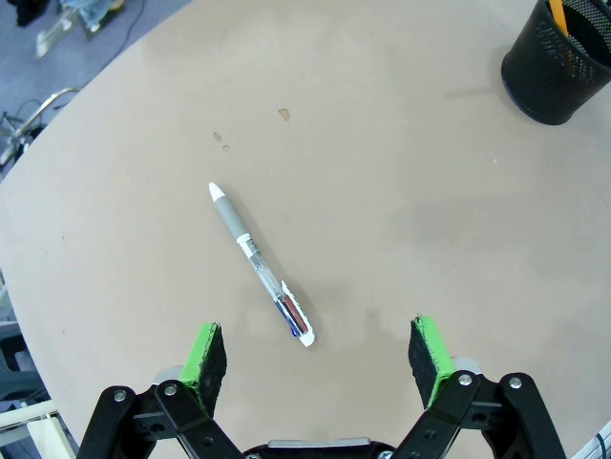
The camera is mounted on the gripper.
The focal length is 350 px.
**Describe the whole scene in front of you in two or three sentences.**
A pale beige tabletop with a curved edge fills most of the view, with a white and grey pen lying on it between and beyond my open gripper fingers, which have green edges. A black mesh cup holding a yellow-orange pencil stands at the top right. Beyond the table's edge on the left, a blue-grey floor with some blurry objects and cables is visible.

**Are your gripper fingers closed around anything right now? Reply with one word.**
No

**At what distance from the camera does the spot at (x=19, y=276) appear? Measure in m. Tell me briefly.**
Somewhere near 0.288 m.

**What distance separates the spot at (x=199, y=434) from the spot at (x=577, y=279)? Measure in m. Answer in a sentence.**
It comes to 0.281 m.

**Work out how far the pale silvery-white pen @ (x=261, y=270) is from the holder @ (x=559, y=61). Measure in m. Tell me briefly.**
Roughly 0.257 m in a straight line.

